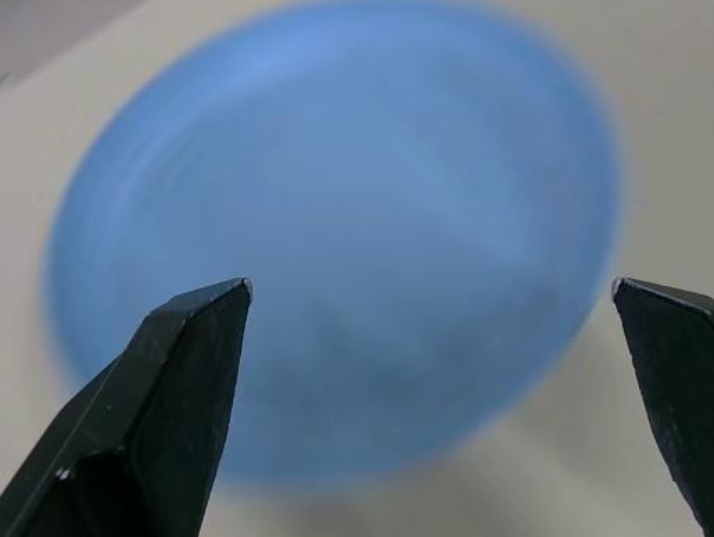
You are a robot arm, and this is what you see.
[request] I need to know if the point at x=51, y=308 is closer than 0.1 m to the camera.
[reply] no
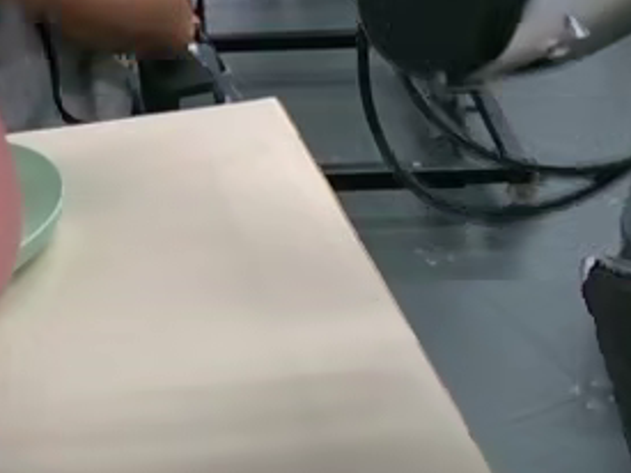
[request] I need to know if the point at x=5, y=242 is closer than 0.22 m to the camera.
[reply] no
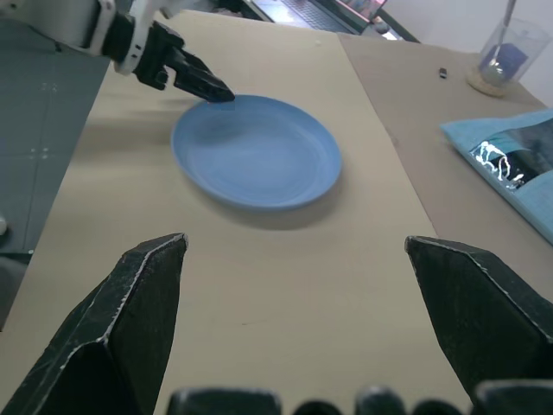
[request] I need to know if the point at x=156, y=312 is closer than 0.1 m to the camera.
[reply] yes
